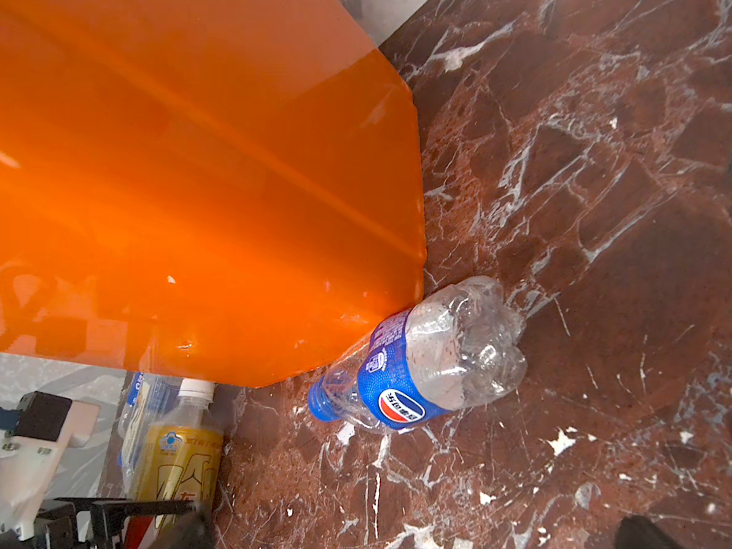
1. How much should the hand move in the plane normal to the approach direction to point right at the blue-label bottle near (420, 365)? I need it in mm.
right 9mm, down 36mm
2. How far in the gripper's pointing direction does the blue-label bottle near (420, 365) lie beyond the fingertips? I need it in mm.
about 112mm
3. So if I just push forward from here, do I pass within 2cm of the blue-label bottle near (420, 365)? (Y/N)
N
